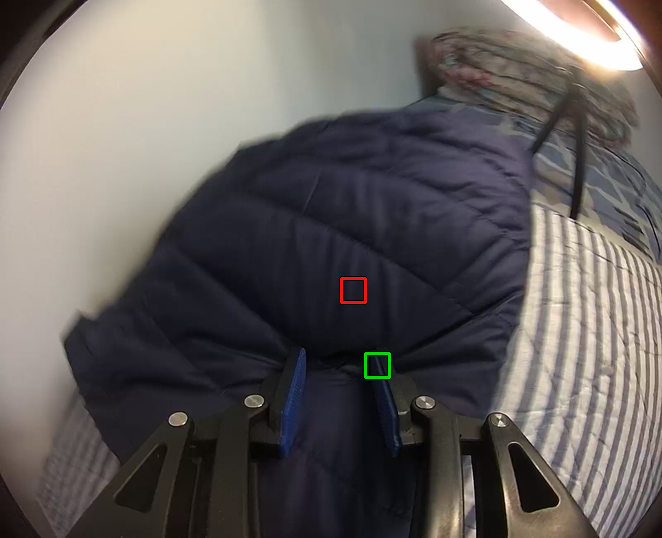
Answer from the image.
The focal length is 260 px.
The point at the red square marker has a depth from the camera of 130 millimetres.
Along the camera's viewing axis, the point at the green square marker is 102 millimetres out.
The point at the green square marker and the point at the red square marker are 43 millimetres apart.
